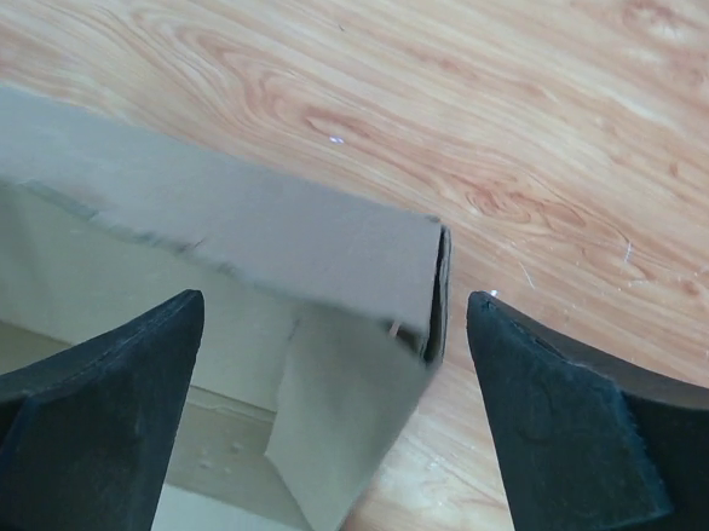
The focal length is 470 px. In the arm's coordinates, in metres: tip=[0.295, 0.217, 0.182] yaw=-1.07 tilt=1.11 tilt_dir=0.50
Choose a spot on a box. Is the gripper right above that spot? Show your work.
Box: pixel (259, 436)
Where the gripper would land: (328, 328)
Error right in the picture ≈ -0.043 m
Error up in the picture ≈ -0.066 m
Picture right, in the arm's axes = (cos(yaw), sin(yaw)) = (cos(-1.07), sin(-1.07)) = (0.480, -0.877)
Picture up, in the arm's axes = (-sin(yaw), cos(yaw)) = (0.877, 0.480)
Move = error right × picture right + error up × picture up = -0.043 × (0.480, -0.877) + (-0.066) × (0.877, 0.480) = (-0.079, 0.006) m
Goal = tip + move = (0.295, 0.217) + (-0.079, 0.006) = (0.216, 0.223) m
Distance to move = √((-0.079)² + 0.006²) = 0.079 m
Lined up (within 0.02 m)? 0.079 ≥ 0.02, so no
